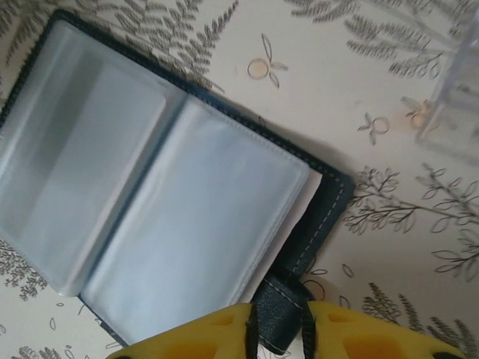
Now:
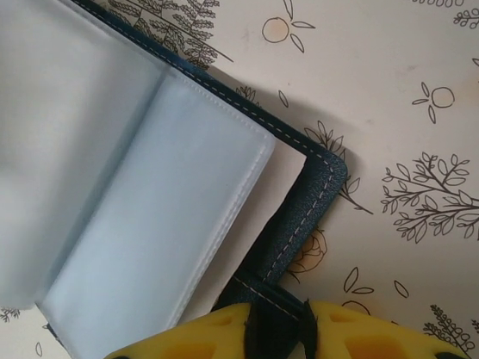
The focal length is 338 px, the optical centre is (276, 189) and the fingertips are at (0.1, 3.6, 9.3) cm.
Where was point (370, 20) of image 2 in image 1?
[329, 65]
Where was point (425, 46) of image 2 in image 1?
[368, 86]
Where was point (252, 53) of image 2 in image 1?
[239, 86]
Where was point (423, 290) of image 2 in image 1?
[364, 271]
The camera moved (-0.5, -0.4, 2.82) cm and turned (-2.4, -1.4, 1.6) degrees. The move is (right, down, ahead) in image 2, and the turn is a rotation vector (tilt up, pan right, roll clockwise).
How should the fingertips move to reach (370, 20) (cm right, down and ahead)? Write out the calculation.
Match in image 1: (329, 65)
Lens distortion: small
Without the rotation = (329, 65) rotated by (2.4, 1.4, -1.6) degrees = (335, 47)
Disparity in x = 335 − 370 = -35 px
Pixels from centre = 335 − 276 = 59 px
Depth = (focal length × move right − pixels from centre × move ahead) / disparity = (338 × (-0.5) − 59 × 2.82) / (-35) = (-169 − 166.38) / (-35) = -335.38 / (-35) = 9.6 cm
Right of the camera = (x − centre x) × depth / focal length = (370 − 276) × 9.6 / 338 = 2.7 cm
Down from the camera = (y − centre y) × depth / focal length = (20 − 189) × 9.6 / 338 = -4.8 cm
From the fingertips = (right, down, depth) − fingertips = (2.7, -4.8, 9.6) − (0.1, 3.6, 9.3) = (2.6, -8.4, 0.3) cm
Is that point where the fingertips would close? no
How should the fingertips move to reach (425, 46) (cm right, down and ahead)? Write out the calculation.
Match in image 1: (368, 86)
Lens distortion: small
Without the rotation = (368, 86) rotated by (2.4, 1.4, -1.6) degrees = (375, 67)
Disparity in x = 375 − 425 = -50 px
Pixels from centre = 375 − 276 = 99 px
Depth = (focal length × move right − pixels from centre × move ahead) / disparity = (338 × (-0.5) − 99 × 2.82) / (-50) = (-169 − 279.18) / (-50) = -448.18 / (-50) = 9.0 cm
Right of the camera = (x − centre x) × depth / focal length = (425 − 276) × 9.0 / 338 = 4.0 cm
Down from the camera = (y − centre y) × depth / focal length = (46 − 189) × 9.0 / 338 = -3.8 cm
From the fingertips = (right, down, depth) − fingertips = (4.0, -3.8, 9.0) − (0.1, 3.6, 9.3) = (3.9, -7.4, -0.3) cm
Is that point where the fingertips would close? no
